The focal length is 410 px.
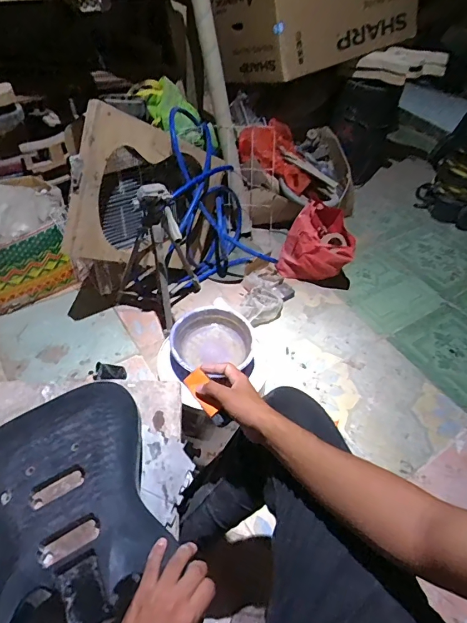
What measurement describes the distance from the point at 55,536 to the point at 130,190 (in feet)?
3.452

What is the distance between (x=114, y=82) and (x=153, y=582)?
1.684m

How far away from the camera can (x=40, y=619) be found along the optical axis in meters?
0.571

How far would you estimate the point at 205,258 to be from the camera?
5.229ft

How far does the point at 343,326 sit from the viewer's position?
1.505m

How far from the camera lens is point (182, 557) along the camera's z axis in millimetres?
507

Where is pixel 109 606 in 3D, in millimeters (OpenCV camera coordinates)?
(-151, 358, 494)

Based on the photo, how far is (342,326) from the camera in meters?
1.506

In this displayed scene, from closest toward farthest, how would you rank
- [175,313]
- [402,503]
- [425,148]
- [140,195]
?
[402,503] → [140,195] → [175,313] → [425,148]

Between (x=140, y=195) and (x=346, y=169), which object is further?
(x=346, y=169)

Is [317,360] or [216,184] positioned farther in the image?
[216,184]

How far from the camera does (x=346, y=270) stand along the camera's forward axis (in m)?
1.680

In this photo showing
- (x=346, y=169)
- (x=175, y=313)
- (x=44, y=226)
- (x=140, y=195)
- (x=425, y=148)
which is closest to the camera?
(x=140, y=195)

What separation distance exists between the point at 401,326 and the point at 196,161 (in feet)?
3.164

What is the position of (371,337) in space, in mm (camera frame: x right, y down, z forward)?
(498, 93, 1470)

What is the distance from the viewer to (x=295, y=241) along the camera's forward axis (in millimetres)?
1533

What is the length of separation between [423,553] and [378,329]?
116.9cm

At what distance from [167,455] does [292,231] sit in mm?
1020

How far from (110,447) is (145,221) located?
69.9cm

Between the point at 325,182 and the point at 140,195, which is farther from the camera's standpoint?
the point at 325,182

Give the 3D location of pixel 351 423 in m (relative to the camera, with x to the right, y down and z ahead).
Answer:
(0.360, 0.341, 1.245)

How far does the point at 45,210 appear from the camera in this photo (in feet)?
4.447

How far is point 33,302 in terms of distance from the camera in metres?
1.471
